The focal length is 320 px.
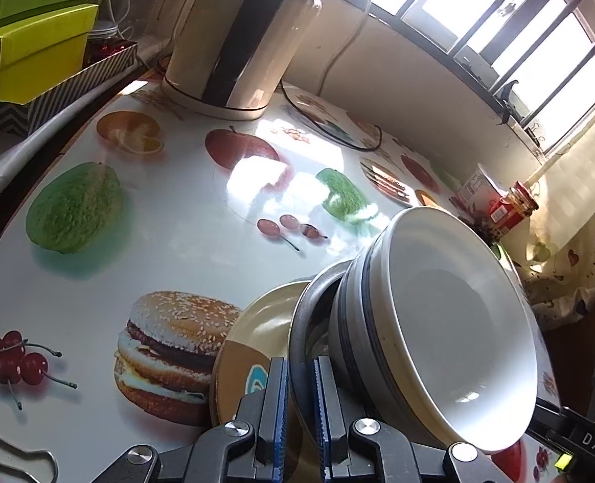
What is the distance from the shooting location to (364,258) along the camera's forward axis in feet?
0.366

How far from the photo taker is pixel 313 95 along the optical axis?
0.561 metres

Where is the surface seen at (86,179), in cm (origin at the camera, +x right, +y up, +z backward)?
(-16.5, 5.5, -20.4)

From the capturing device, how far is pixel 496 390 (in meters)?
0.120

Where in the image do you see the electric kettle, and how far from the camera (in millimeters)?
(243, 36), 243 millimeters

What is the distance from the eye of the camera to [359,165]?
43.7 cm

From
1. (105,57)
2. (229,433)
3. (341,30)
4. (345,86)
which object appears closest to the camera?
(229,433)

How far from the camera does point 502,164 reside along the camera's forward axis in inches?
27.21

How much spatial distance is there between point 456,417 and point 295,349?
87mm

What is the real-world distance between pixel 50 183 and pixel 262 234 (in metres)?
0.184

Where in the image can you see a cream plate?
[256,337]

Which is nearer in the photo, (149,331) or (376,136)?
(149,331)

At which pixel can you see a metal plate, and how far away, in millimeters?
[304, 312], 124 millimeters

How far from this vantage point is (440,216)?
14.1cm

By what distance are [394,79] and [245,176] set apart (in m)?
0.467

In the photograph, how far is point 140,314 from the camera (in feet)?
0.552

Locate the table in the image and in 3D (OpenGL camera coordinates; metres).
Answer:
(177,230), at (-0.088, 0.010, -0.219)

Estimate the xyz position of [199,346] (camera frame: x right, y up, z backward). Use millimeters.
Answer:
(-59, -62, -174)

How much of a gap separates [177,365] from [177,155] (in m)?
0.192

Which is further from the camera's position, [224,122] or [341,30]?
[341,30]

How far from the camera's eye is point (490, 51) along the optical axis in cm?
54.8
